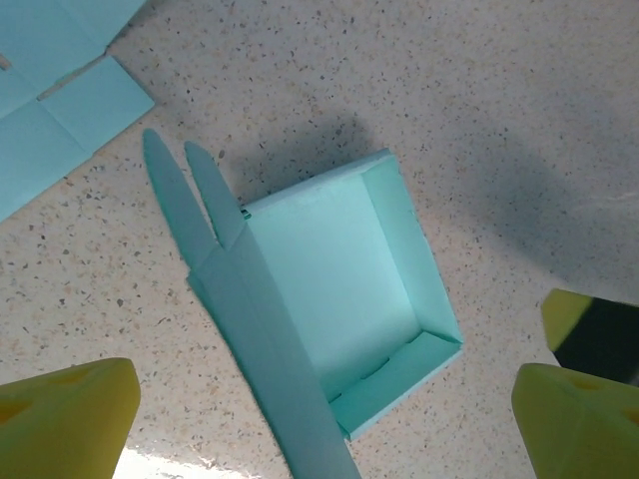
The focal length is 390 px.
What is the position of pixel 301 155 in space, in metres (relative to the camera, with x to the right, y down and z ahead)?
(-0.013, -0.057, 0.265)

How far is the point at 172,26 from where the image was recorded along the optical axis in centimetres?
23.0

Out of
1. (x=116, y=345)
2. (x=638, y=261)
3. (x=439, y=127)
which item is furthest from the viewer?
(x=638, y=261)

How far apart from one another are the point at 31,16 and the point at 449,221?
300 millimetres

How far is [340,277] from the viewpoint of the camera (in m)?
0.276

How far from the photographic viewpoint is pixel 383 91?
0.293 m

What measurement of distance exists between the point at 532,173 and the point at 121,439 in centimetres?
38.4

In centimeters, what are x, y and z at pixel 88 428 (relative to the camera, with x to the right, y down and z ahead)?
(-4.6, 3.8, 7.6)

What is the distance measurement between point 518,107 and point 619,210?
184 millimetres

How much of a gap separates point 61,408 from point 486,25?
1.303 feet

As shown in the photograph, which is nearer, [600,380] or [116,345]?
[600,380]

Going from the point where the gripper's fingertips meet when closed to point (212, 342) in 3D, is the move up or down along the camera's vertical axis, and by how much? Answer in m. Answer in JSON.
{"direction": "down", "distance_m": 0.030}

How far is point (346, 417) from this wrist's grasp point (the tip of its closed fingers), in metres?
0.174

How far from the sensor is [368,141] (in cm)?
28.7

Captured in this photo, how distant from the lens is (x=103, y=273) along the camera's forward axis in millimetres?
214

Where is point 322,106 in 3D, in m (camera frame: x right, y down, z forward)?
(0.002, -0.093, 0.272)

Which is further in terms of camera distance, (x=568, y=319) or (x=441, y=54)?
(x=441, y=54)

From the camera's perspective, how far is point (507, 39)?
1.148ft

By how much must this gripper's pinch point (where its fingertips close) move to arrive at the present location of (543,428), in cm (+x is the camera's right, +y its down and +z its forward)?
(4.6, 0.6, -1.1)

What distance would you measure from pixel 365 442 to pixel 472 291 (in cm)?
15.0

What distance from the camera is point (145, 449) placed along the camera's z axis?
0.730 ft

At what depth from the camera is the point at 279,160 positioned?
0.258 metres

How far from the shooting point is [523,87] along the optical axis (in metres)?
0.358

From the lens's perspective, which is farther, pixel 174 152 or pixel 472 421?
pixel 472 421

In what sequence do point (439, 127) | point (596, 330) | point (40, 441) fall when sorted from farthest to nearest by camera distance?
1. point (439, 127)
2. point (596, 330)
3. point (40, 441)

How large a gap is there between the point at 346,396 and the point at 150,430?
0.125 m

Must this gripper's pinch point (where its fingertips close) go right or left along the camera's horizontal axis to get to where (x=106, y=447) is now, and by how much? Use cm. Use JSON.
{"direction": "left", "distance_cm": 4.7}
